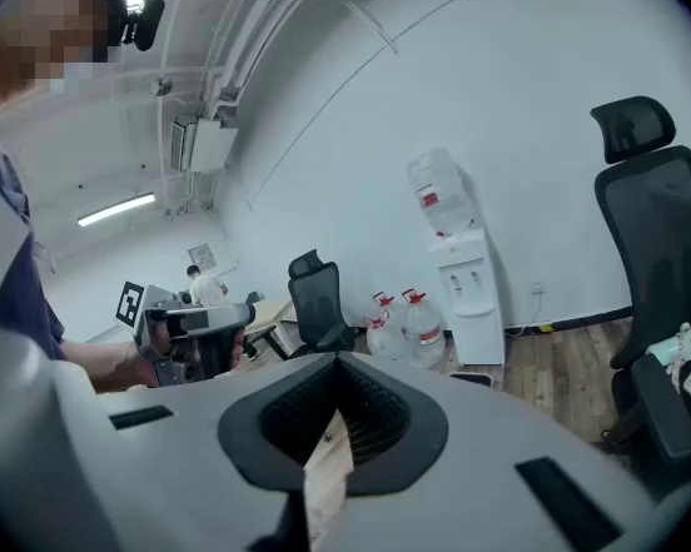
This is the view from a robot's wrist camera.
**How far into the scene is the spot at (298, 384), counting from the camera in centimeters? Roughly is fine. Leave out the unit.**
7

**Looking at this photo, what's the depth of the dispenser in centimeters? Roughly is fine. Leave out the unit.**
93

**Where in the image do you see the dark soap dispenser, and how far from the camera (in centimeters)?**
no dark soap dispenser in view

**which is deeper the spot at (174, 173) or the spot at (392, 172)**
spot at (174, 173)

